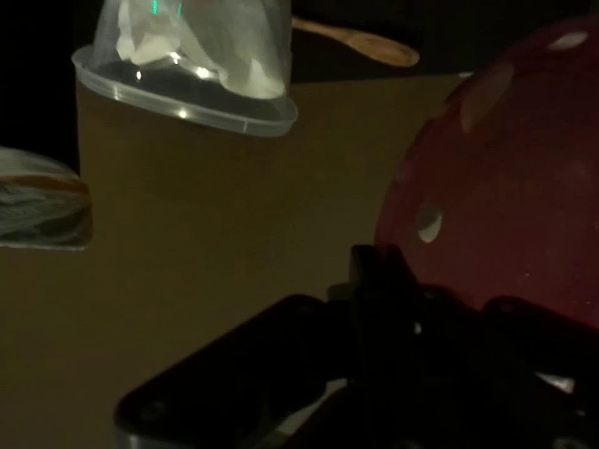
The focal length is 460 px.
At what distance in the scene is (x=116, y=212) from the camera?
2.588 feet

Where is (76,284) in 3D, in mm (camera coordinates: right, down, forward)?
(-407, 109, 825)

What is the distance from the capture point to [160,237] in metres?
0.749

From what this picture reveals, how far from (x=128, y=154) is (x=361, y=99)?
41.2cm

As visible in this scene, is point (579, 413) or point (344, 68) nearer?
point (579, 413)

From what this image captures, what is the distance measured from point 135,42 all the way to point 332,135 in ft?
1.232

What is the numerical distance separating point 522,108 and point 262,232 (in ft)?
1.725

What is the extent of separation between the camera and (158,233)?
0.752m

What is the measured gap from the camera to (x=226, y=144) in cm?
70.0

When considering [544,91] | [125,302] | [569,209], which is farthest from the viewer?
[125,302]

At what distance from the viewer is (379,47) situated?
50.6cm

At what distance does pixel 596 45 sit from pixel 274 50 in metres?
0.194

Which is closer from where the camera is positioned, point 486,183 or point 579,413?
point 579,413

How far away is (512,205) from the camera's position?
0.184 meters

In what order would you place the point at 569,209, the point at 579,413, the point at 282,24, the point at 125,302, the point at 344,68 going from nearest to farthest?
the point at 579,413, the point at 569,209, the point at 282,24, the point at 344,68, the point at 125,302

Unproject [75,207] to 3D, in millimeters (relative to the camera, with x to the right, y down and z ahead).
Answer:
(-239, -18, 482)

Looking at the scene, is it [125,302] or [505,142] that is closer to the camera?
[505,142]

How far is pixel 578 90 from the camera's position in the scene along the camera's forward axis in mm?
171

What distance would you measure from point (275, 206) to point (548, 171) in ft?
1.645

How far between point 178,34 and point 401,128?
374mm

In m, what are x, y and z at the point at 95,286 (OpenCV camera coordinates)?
(-0.364, 0.111, 0.806)

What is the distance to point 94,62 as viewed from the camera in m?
0.284

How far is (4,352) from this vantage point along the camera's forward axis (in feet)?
2.972
